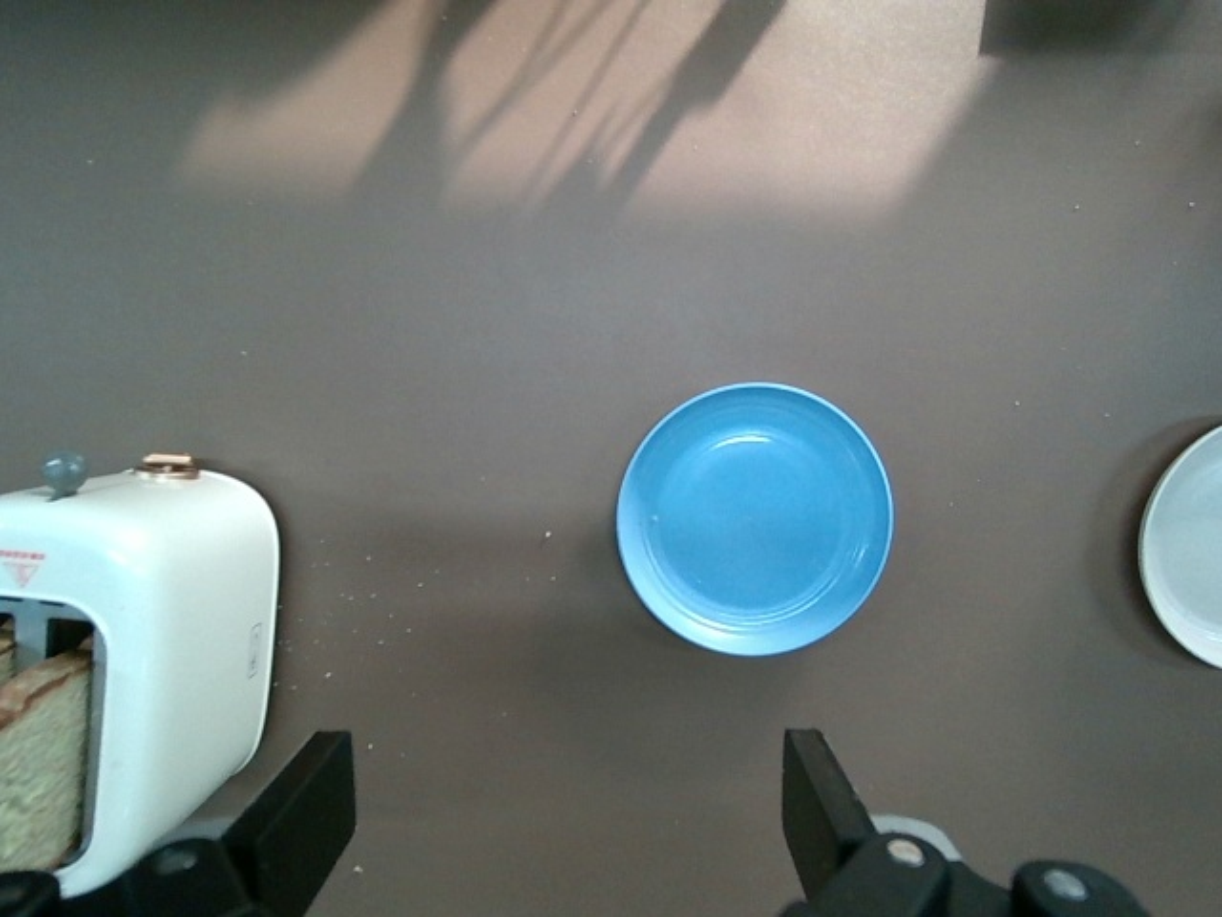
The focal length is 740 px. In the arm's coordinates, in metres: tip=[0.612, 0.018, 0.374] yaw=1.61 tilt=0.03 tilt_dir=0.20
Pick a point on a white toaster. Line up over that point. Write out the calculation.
White toaster: pixel (155, 562)
Spot straight below the gripper: (601, 490)
Offset right in the image ≈ -0.240 m
Offset up in the image ≈ -0.011 m
Image right, in the arm's axes = (cos(yaw), sin(yaw)) = (cos(1.61), sin(1.61)) = (-0.039, 0.999)
Image up, in the arm's axes = (-sin(yaw), cos(yaw)) = (-0.999, -0.039)
Move = offset right · image right + offset up · image up = -0.240 · (-0.039, 0.999) + (-0.011) · (-0.999, -0.039) = (0.020, -0.239) m
Goal = tip + move = (0.612, 0.018) + (0.020, -0.239) = (0.632, -0.221) m
Distance to move = √(0.020² + (-0.239)²) = 0.240 m
Lined up before moving (within 0.02 m)? 0.240 ≥ 0.02, so no
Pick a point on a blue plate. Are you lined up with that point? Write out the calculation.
Blue plate: pixel (753, 516)
Spot straight below the gripper: (601, 490)
Offset right in the image ≈ 0.111 m
Offset up in the image ≈ -0.021 m
Image right, in the arm's axes = (cos(yaw), sin(yaw)) = (cos(1.61), sin(1.61)) = (-0.039, 0.999)
Image up, in the arm's axes = (-sin(yaw), cos(yaw)) = (-0.999, -0.039)
Move = offset right · image right + offset up · image up = 0.111 · (-0.039, 0.999) + (-0.021) · (-0.999, -0.039) = (0.017, 0.112) m
Goal = tip + move = (0.612, 0.018) + (0.017, 0.112) = (0.629, 0.130) m
Distance to move = √(0.017² + 0.112²) = 0.113 m
Lined up (within 0.02 m)? 0.113 ≥ 0.02, so no
